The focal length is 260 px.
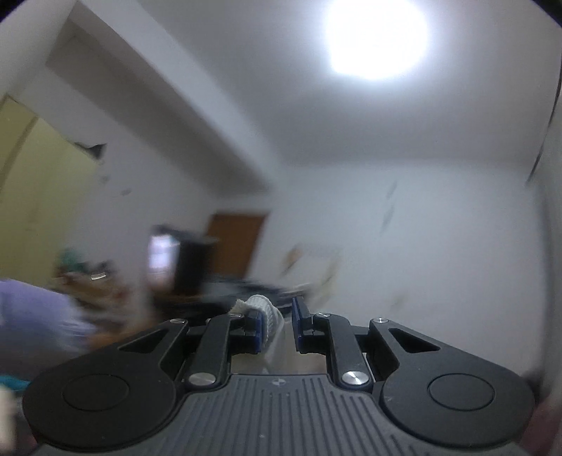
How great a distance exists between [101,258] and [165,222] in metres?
0.76

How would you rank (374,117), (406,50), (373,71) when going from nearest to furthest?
(406,50)
(373,71)
(374,117)

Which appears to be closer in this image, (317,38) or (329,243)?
(317,38)

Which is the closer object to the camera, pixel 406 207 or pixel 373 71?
pixel 373 71

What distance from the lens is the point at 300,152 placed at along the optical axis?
2593 millimetres

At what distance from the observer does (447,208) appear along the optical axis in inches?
68.89

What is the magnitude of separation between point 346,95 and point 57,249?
7.721 feet

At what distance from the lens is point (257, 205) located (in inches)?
102.97

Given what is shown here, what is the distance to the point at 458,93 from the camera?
49.08 inches

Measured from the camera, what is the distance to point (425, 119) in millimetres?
1621

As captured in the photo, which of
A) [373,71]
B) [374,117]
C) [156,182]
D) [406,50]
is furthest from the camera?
[156,182]

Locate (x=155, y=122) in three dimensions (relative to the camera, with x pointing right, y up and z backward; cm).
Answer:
(-120.0, 115.2, -214.6)

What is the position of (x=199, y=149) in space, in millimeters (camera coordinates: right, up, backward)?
(-869, 1006, -2652)

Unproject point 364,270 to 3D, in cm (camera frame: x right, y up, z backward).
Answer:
(63.7, -21.7, -191.1)

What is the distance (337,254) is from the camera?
2.06 m

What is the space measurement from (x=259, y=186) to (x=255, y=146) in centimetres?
44.6

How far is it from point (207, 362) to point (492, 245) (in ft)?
7.02

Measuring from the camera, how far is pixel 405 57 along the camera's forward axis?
1.19 meters

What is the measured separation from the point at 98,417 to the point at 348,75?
6.477 ft

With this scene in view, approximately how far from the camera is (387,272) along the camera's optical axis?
5.996ft

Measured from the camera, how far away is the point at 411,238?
1.82 metres

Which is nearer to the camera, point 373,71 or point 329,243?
point 373,71

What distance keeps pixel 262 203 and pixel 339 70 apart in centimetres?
147.3
